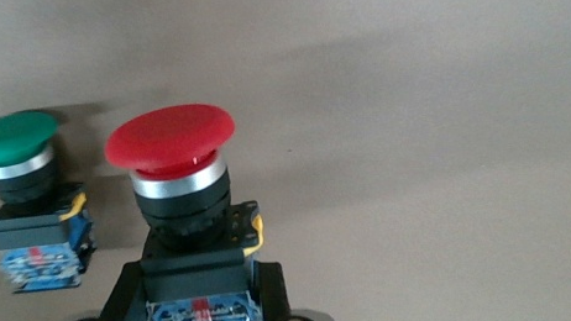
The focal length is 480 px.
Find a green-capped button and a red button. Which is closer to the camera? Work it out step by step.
Green-capped button: at (12, 138), depth ~ 19.9 cm
Red button: at (169, 142), depth ~ 13.8 cm
Depths: 13.8 < 19.9
Closer: red button
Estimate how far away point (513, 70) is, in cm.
20.9
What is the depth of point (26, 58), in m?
0.214
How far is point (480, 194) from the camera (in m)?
0.229
